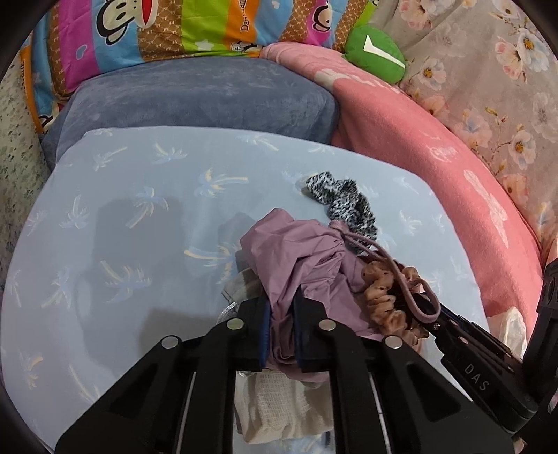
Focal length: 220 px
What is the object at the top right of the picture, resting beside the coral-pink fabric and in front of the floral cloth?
A green, rounded, cushion-like object
Distance of the grey-blue cushion @ <195, 101> from the lens, in m?
Approximately 0.329m.
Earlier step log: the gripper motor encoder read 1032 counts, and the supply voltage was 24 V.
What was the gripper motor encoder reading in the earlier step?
1032 counts
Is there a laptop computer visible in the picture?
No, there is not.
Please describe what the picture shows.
A black gripper is positioned over a mauve cloth item and other crumpled fabrics on a pale blue, leaf-patterned surface, with colourful fabrics in the background.
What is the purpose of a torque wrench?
A torque wrench is used to tighten a fastener to a specified torque.
